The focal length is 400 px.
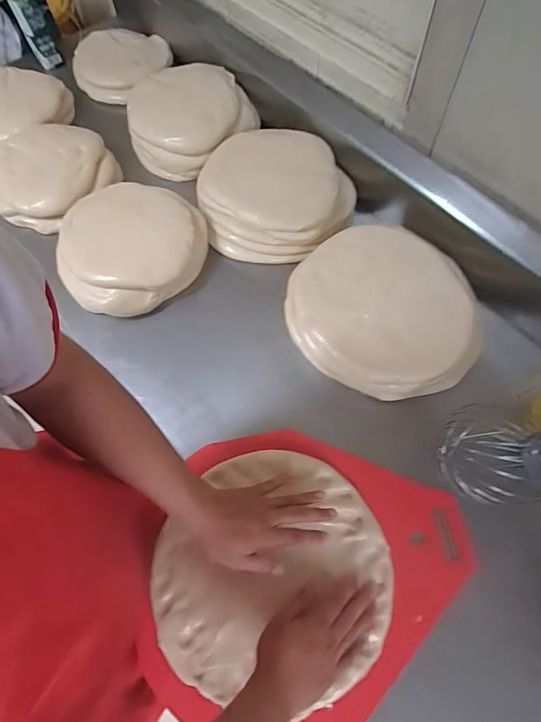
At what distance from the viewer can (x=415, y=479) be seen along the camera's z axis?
616 mm

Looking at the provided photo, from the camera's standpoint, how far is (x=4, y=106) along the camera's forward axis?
927 millimetres

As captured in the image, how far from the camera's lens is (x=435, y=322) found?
0.598 meters

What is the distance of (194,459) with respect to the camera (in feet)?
2.122

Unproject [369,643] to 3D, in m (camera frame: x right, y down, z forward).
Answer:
(0.128, 0.367, 0.522)

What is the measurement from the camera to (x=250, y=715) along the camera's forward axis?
397 mm

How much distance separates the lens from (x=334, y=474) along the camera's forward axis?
0.621m

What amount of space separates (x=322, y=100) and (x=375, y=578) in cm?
86.7

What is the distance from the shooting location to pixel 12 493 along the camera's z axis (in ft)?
0.804

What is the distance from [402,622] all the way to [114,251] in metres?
0.749

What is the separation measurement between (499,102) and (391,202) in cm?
27.8

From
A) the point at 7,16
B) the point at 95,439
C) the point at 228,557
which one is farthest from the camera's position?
the point at 7,16

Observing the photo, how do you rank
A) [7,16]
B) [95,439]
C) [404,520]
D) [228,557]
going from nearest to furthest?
[95,439]
[228,557]
[404,520]
[7,16]

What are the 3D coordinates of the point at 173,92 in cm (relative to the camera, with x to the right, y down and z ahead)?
(-22.2, -61.9, 92.5)

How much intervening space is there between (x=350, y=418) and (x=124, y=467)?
0.373 meters

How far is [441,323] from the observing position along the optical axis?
0.599m

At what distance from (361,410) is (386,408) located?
42 mm

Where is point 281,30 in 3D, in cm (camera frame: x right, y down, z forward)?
(2.3, -65.7, 79.9)

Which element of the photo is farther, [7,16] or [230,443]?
[7,16]

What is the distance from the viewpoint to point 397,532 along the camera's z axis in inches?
23.43

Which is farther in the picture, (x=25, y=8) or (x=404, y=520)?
(x=25, y=8)

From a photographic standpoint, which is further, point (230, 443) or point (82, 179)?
point (82, 179)

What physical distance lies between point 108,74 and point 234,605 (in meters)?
1.175
